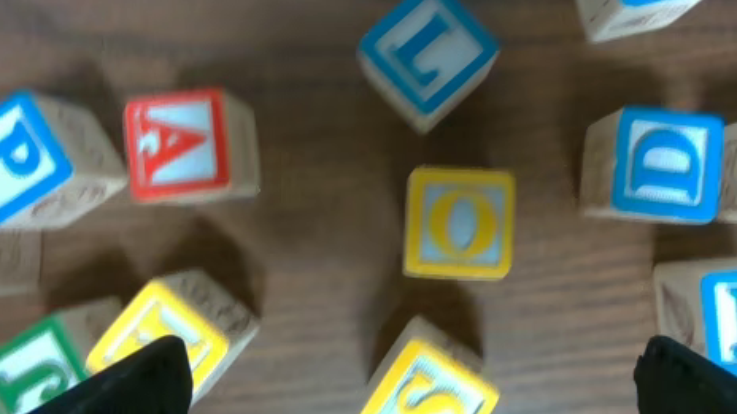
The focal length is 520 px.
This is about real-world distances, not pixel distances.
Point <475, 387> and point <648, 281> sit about 7.4 centimeters from each other.
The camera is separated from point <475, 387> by 14.3 centimeters.
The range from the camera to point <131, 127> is 15.3 centimeters.
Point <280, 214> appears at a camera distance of 17.9 centimeters.
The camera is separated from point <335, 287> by 17.7 centimeters.
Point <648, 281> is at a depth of 16.8 centimeters.
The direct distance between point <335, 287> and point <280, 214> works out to 3.1 centimeters.
